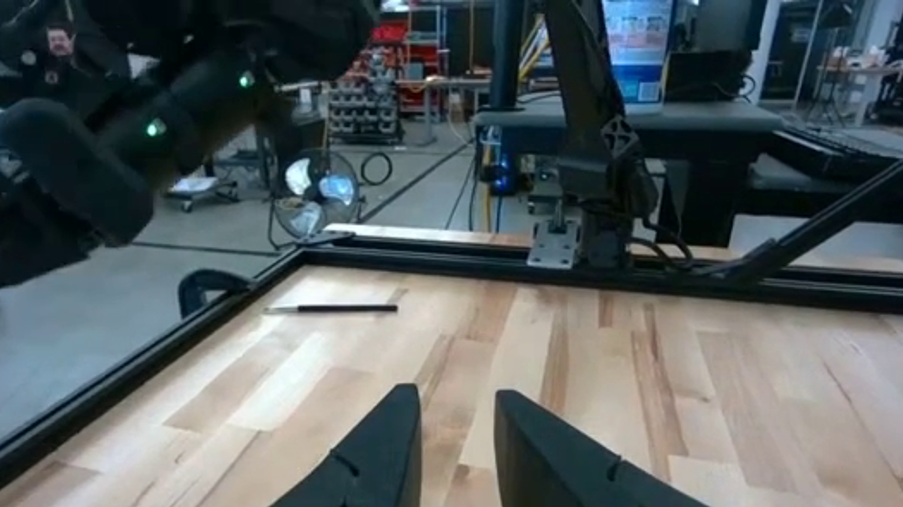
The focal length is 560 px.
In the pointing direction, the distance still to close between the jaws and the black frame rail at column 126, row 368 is 30.9 cm.
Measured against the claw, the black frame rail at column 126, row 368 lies left.
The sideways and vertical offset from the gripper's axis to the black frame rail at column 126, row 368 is 24.3 cm left and 13.9 cm down.
